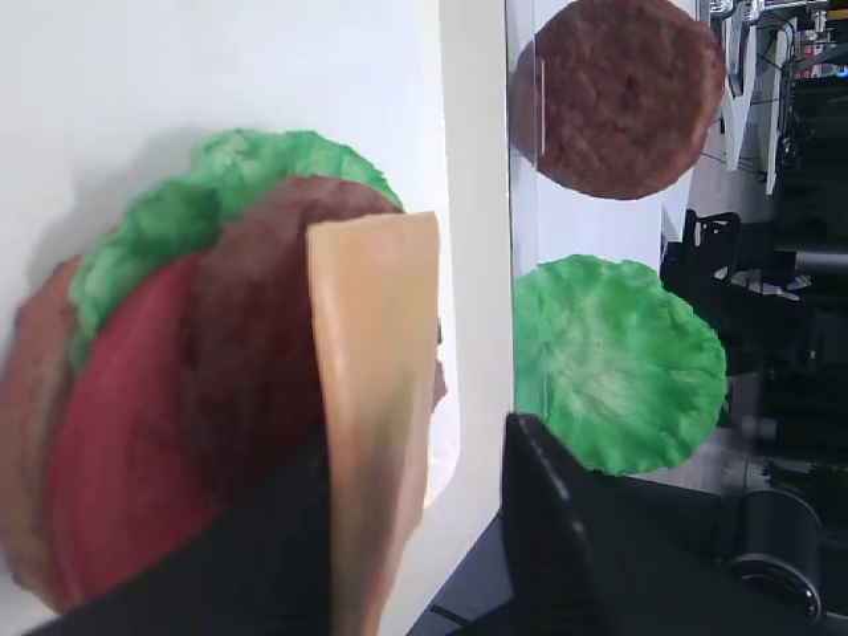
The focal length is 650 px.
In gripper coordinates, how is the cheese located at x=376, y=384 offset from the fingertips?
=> Move the gripper 0.4 inches left, 0.4 inches up and 0.0 inches forward.
